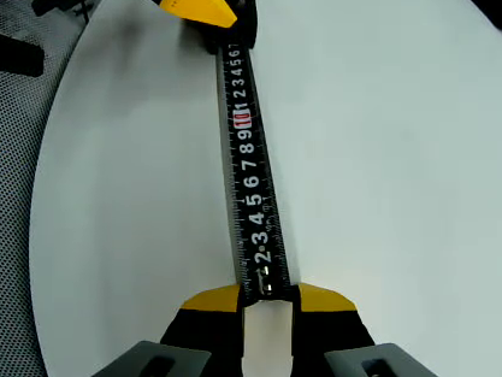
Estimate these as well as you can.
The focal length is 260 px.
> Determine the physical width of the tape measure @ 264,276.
Around 0.9 inches
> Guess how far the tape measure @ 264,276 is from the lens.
Around 4.3 inches
